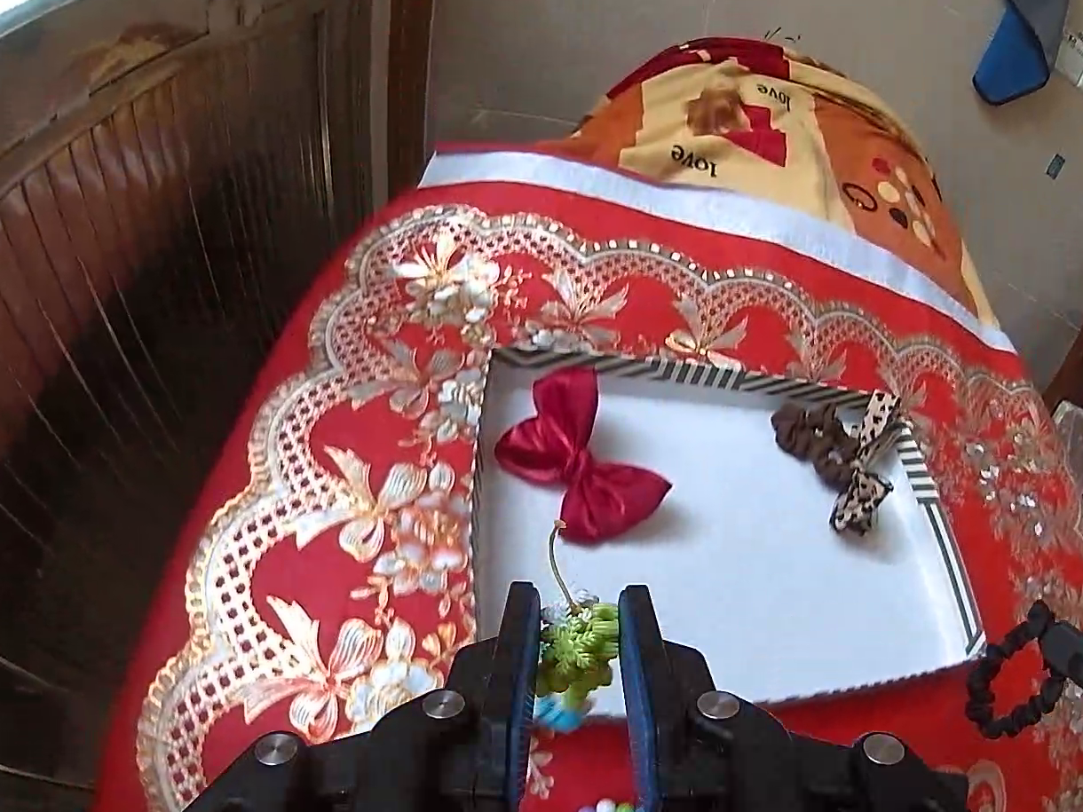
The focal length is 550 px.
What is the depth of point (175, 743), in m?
0.204
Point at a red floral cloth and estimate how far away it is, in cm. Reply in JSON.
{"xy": [370, 515], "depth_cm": 30.3}
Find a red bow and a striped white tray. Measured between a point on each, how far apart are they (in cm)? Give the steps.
Red bow: at (582, 469), depth: about 32.0 cm
Striped white tray: at (951, 555), depth: about 32.9 cm
Offset in the image plane: about 27.6 cm
Depth offset = 32.9 - 32.0 = 0.9 cm
Straight-line distance = sqrt(offset in the image plane^2 + depth offset^2) = sqrt(27.6^2 + 0.9^2) = 27.6 cm
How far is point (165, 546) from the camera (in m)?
0.405
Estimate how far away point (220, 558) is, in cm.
26.6
